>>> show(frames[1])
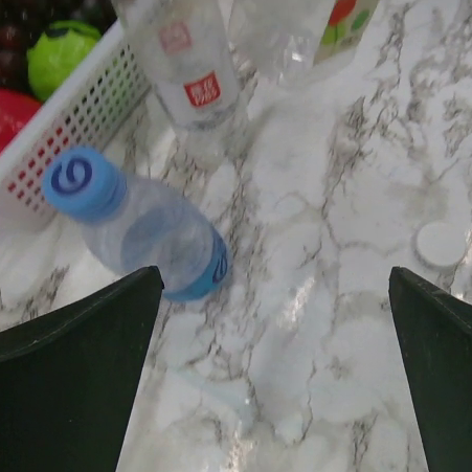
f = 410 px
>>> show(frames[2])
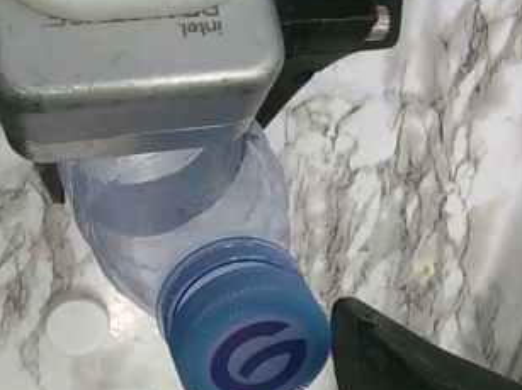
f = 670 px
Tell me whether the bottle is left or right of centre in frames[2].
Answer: left
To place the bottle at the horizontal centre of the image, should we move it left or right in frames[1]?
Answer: right
